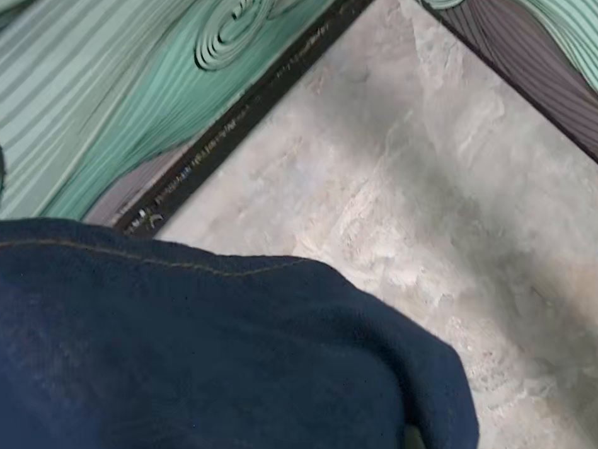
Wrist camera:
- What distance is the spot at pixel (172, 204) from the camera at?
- 46.4 centimeters
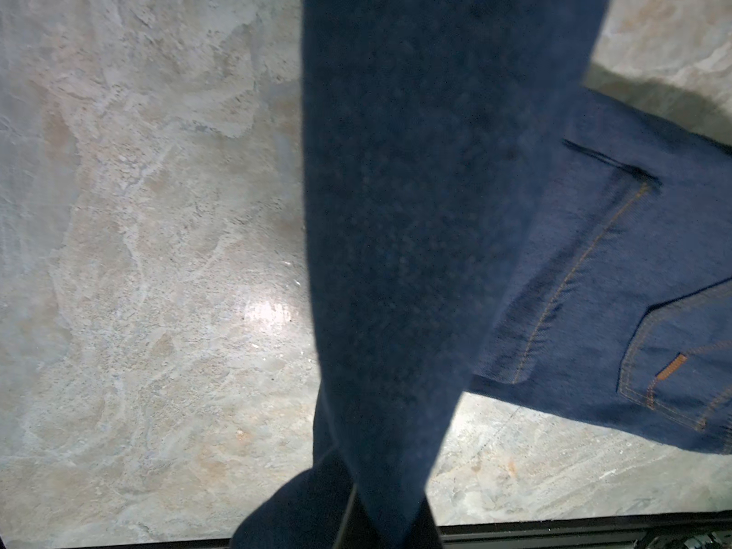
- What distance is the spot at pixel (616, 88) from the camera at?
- 18.3 centimeters
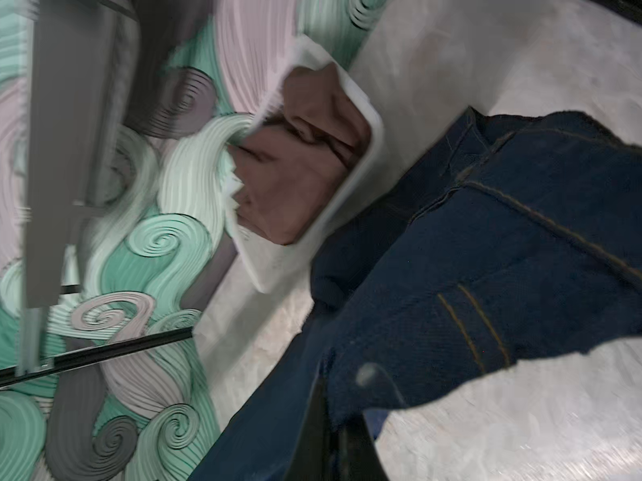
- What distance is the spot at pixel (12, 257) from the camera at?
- 48.4 centimeters
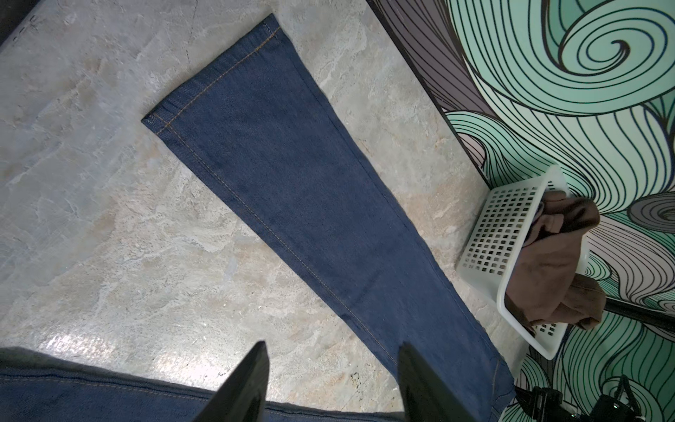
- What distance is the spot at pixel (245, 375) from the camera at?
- 7.3 centimeters
